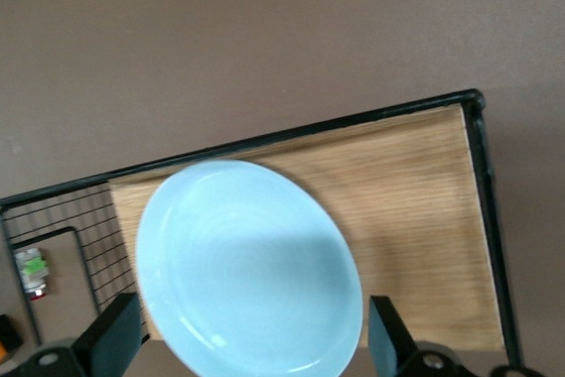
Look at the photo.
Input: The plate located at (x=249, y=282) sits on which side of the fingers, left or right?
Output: left
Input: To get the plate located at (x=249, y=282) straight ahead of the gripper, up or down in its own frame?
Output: down
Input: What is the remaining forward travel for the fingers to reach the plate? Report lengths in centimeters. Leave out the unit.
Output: 10.8
